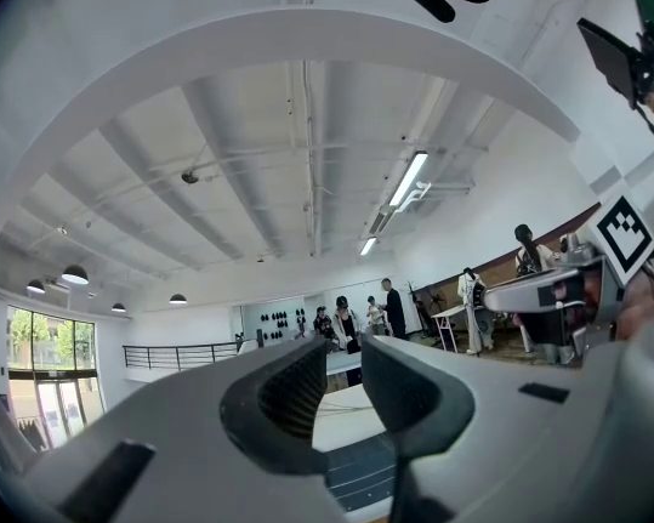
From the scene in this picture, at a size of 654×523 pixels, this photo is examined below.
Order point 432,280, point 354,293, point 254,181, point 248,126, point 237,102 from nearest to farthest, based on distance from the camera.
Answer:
1. point 237,102
2. point 248,126
3. point 254,181
4. point 432,280
5. point 354,293

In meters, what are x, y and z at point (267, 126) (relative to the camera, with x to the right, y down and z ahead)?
(-0.810, -1.741, 1.993)

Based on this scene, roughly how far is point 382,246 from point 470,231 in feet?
11.093

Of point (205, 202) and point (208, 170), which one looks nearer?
point (208, 170)

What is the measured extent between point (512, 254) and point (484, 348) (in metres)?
1.760

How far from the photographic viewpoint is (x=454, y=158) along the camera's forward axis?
96.17 inches

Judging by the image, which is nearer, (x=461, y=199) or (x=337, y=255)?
(x=461, y=199)

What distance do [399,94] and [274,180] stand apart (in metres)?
2.353

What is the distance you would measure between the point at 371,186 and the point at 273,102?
7.654 feet

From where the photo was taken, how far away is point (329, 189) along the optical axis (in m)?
3.396

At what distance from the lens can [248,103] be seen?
1638 mm

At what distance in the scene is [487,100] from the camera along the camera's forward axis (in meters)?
1.456

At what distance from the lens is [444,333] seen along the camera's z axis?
3484 mm

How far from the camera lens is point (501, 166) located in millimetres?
2023

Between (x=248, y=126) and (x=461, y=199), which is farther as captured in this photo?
(x=461, y=199)

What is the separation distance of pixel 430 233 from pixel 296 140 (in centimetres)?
385.1

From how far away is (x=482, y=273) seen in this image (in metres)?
2.892

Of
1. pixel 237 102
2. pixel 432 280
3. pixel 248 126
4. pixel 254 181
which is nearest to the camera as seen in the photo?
pixel 237 102

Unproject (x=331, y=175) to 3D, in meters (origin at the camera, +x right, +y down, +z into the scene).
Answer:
(0.071, -1.515, 3.005)

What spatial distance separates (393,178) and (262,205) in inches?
106.06

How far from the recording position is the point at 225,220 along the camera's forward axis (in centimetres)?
397.8

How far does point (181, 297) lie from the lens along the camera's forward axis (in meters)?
4.513

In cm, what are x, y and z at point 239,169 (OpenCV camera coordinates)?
(-143.6, -146.4, 261.7)
